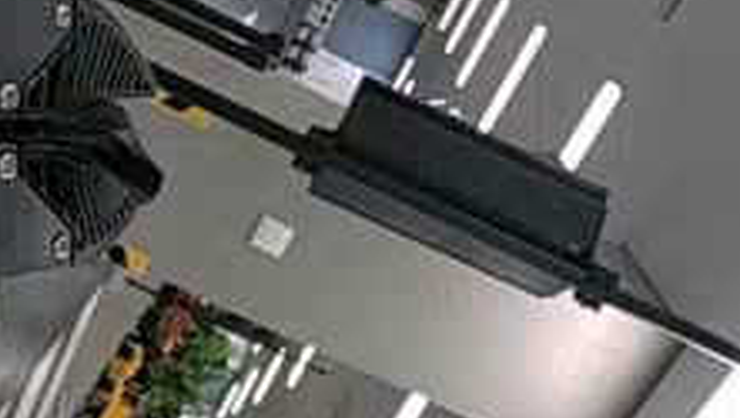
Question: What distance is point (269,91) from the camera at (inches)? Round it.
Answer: 101 in.

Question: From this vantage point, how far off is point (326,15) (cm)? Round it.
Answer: 1123 cm.

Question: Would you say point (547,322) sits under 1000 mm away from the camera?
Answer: No.

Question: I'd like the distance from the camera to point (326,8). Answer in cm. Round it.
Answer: 1118 cm.

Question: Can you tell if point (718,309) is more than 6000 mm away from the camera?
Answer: No.

